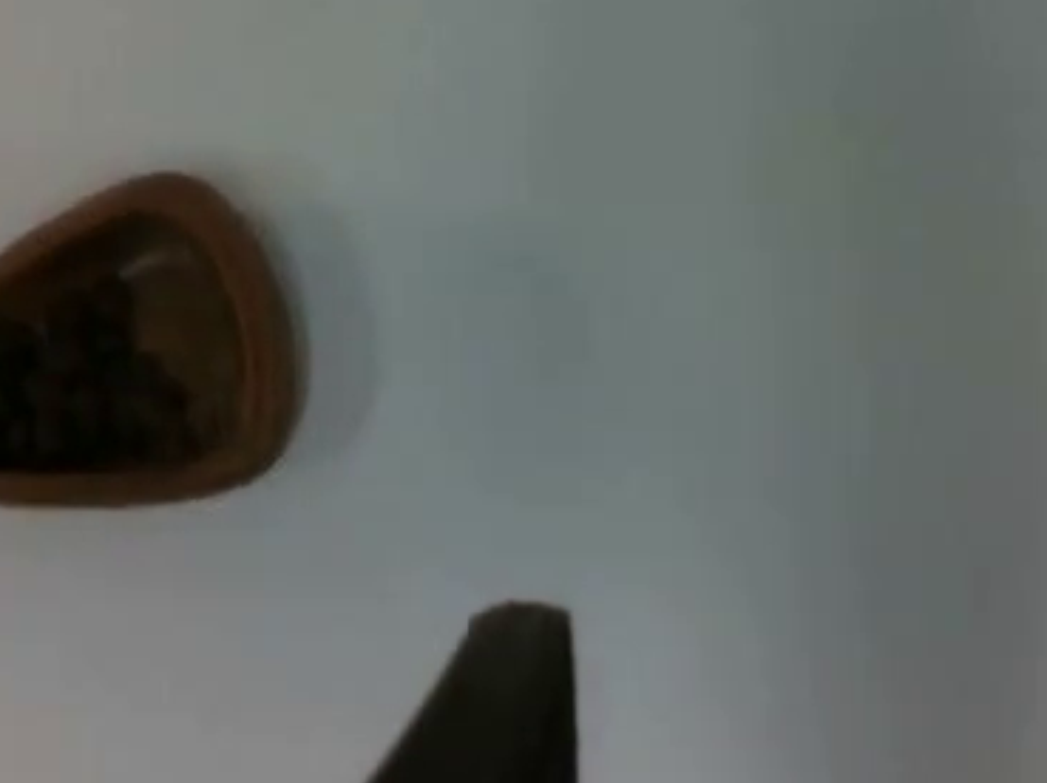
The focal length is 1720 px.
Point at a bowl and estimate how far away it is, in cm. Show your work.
Pixel: (211, 319)
Edges: (63, 214), (100, 507)
Apparent span = sqrt((100 - 63)^2 + (507 - 214)^2) = 295 px
True span ≈ 6.8 cm
Distance = focal length * true span / apparent span = 1720 * 6.8 / 295 = 39.6 cm
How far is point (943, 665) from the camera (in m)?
0.39
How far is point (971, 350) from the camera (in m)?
0.41
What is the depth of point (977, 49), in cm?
42.0
